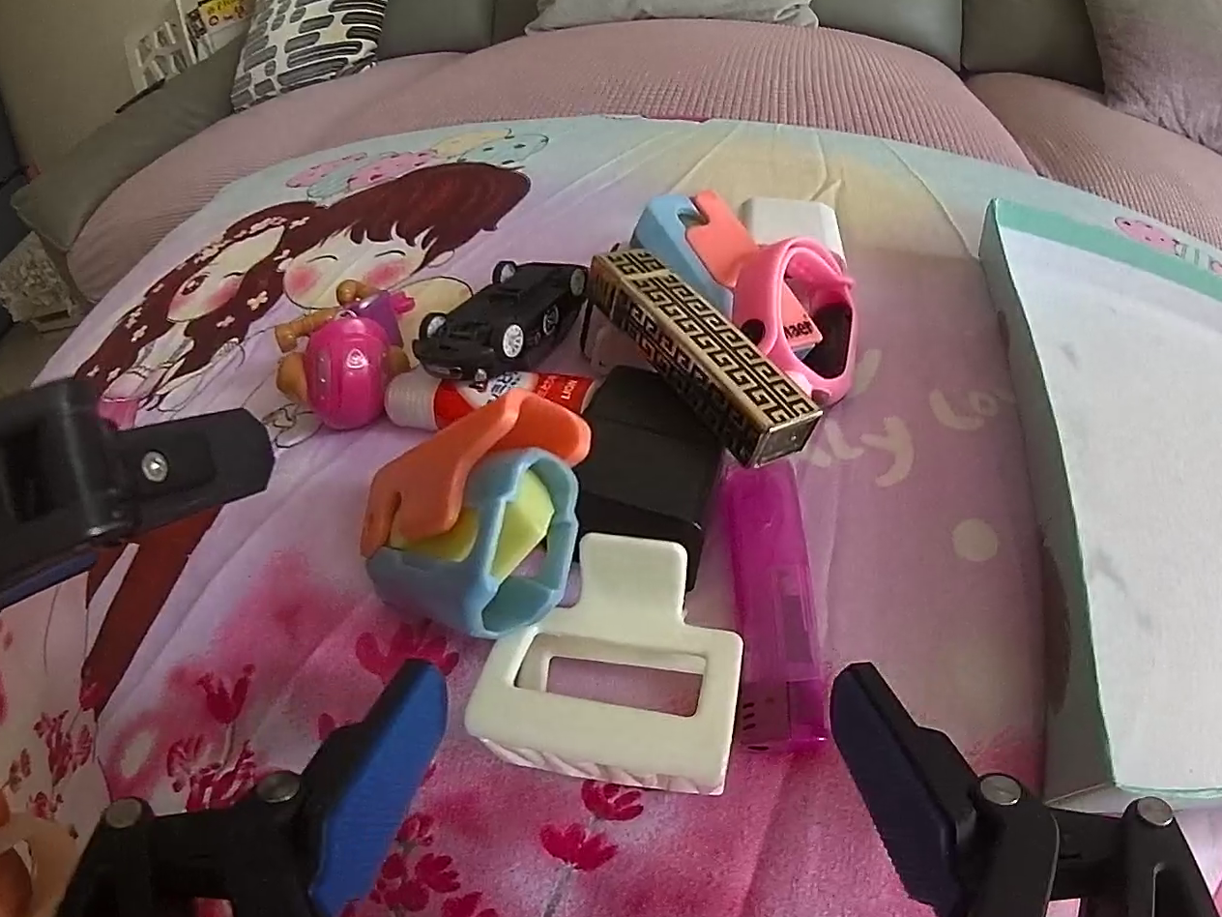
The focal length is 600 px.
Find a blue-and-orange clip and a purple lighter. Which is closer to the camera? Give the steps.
Blue-and-orange clip: pixel (479, 516), depth ≈ 11.4 cm
Purple lighter: pixel (775, 598), depth ≈ 13.9 cm
Comparison: 11.4 < 13.9
Answer: blue-and-orange clip
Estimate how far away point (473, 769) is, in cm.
12.6
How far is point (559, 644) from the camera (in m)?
0.13
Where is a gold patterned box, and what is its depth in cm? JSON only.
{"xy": [701, 346], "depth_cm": 14.7}
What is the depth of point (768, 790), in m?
0.12
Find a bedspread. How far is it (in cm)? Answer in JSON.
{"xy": [527, 888], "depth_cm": 10.9}
